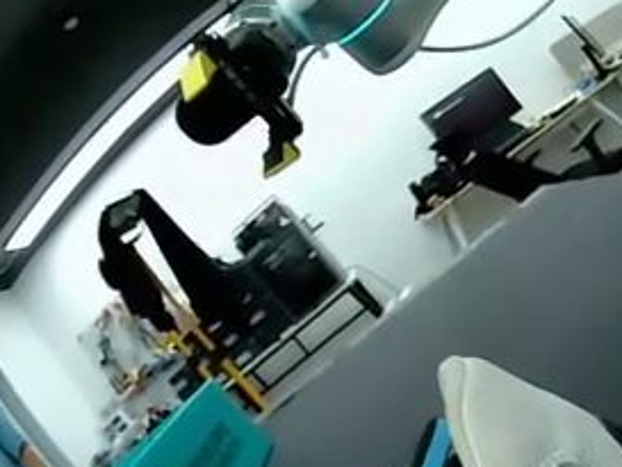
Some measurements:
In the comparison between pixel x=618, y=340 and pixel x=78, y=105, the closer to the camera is pixel x=618, y=340.
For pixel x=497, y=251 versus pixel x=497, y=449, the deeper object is pixel x=497, y=251.
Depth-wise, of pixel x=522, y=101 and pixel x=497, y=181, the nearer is pixel x=497, y=181.
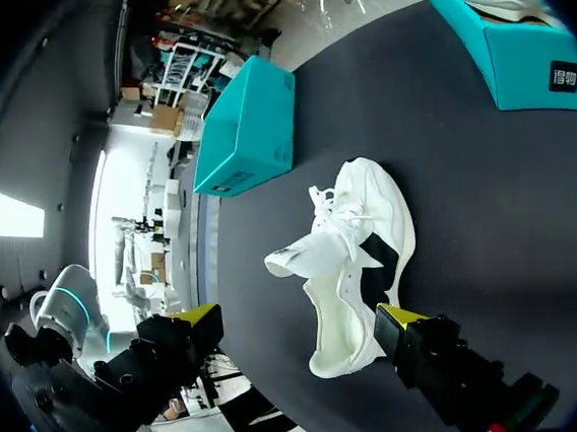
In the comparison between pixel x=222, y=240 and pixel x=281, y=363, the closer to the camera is pixel x=281, y=363.
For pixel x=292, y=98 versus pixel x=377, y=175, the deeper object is pixel x=292, y=98.
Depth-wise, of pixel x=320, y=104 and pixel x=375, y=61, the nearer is pixel x=375, y=61.
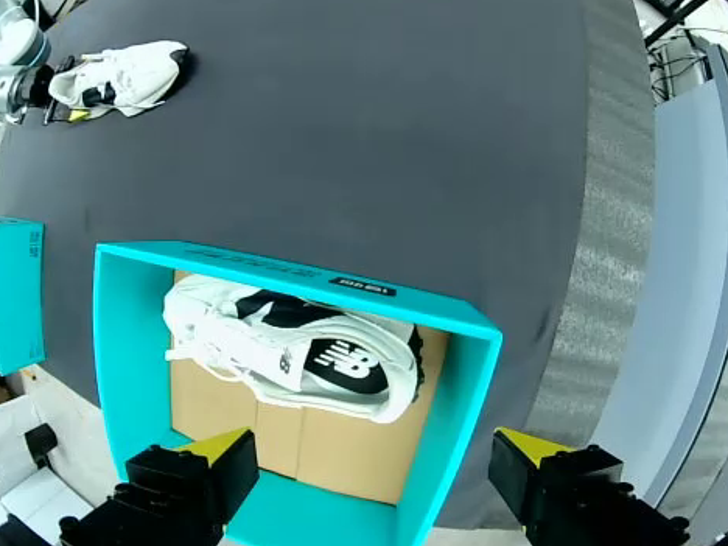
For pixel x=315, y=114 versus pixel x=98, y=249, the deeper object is pixel x=315, y=114.
